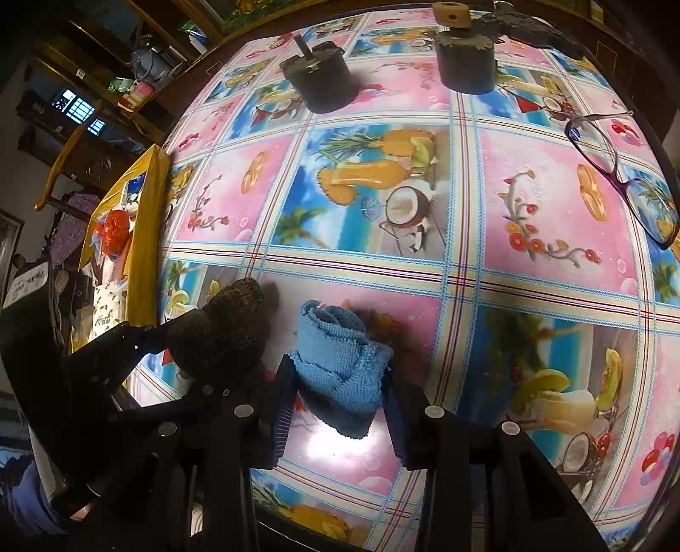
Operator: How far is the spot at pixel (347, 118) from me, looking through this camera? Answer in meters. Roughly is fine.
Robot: 0.21m
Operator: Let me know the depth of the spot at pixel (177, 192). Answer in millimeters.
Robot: 291mm
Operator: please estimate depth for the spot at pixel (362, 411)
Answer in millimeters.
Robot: 100mm
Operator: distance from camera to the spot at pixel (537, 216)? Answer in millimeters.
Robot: 129mm
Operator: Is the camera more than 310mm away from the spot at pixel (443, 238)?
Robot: nope
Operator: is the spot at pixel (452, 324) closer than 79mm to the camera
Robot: nope
